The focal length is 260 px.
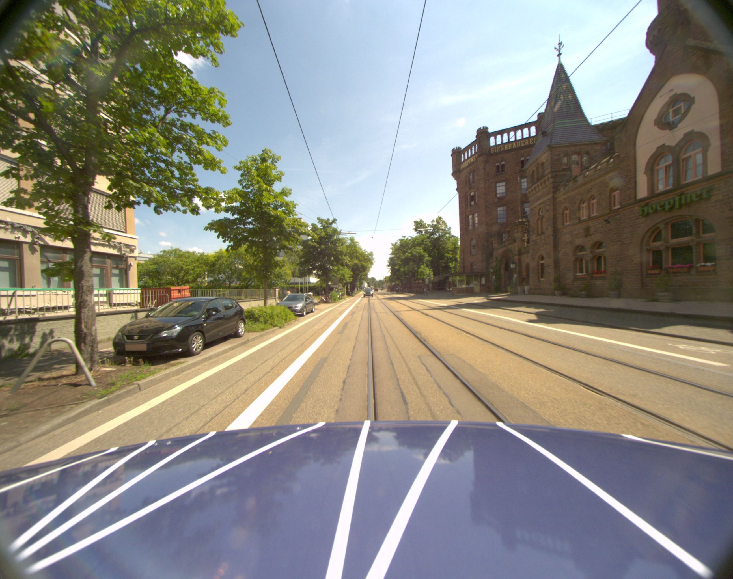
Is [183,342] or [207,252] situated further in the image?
[207,252]

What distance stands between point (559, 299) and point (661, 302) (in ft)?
18.5

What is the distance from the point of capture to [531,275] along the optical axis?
23.6m

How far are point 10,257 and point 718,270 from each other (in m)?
33.3

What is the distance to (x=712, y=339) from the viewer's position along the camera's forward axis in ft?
22.4

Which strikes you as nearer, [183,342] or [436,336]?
[183,342]

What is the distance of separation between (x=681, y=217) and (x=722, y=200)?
1.52 m

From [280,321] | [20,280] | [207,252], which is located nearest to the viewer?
[280,321]

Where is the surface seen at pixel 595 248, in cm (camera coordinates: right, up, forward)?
(1523, 294, 1723)

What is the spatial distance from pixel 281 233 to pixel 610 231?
63.9ft

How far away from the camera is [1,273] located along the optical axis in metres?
13.0

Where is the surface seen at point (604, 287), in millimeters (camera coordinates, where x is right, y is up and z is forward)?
(15087, 317, 16411)

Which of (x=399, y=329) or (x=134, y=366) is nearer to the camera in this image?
(x=134, y=366)

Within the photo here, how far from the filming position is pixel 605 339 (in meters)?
7.30

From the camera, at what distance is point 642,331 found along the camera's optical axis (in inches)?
324

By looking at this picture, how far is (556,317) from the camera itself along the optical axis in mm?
11815

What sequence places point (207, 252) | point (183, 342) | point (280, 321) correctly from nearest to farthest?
point (183, 342)
point (280, 321)
point (207, 252)

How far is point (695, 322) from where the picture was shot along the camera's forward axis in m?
8.60

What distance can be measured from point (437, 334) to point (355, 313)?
29.5ft

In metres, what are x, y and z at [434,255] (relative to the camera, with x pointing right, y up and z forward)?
(17.91, 9.90, 69.63)

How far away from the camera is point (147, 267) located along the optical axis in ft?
106

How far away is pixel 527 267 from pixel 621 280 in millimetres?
10370

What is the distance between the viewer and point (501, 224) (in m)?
35.8
